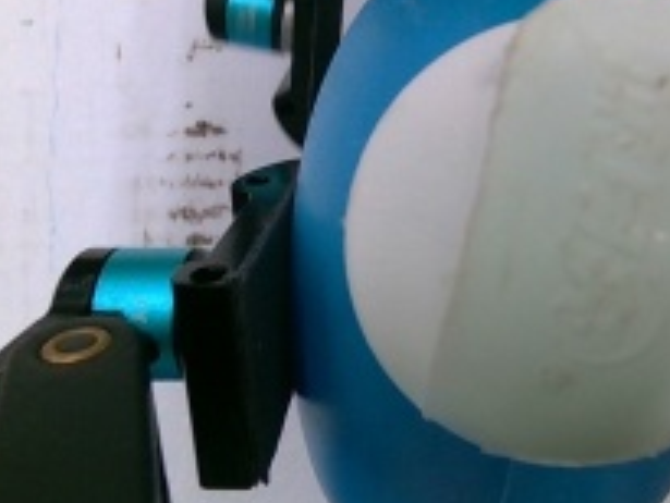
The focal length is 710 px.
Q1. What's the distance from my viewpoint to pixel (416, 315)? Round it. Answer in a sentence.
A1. It's roughly 0.06 m from the lens.

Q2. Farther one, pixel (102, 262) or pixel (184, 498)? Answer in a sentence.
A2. Pixel (184, 498) is further away.

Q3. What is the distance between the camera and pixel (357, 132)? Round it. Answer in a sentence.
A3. The camera is 0.08 m from pixel (357, 132).

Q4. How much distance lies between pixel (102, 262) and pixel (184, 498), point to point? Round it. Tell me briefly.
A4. Somewhere around 0.24 m.

